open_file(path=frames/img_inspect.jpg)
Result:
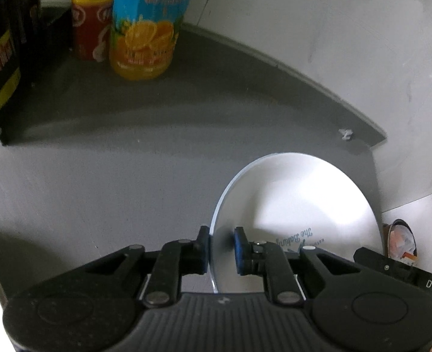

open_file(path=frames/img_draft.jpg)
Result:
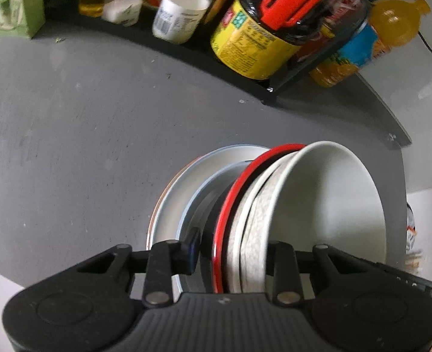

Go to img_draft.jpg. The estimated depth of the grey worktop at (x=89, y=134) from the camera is 194 mm.
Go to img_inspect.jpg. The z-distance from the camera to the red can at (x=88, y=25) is 182 mm.
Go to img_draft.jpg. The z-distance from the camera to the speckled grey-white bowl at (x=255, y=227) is 99 mm.
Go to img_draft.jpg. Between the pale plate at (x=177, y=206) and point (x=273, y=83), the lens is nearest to the pale plate at (x=177, y=206).
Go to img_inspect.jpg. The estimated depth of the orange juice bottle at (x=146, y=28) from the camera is 177 mm.
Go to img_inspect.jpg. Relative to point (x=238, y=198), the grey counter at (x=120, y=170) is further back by 43 mm.
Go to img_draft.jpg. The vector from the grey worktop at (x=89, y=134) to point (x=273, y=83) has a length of 236 mm.
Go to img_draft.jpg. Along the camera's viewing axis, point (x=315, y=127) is 344 mm out.
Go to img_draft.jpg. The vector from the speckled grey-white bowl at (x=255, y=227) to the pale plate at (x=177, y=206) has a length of 88 mm.
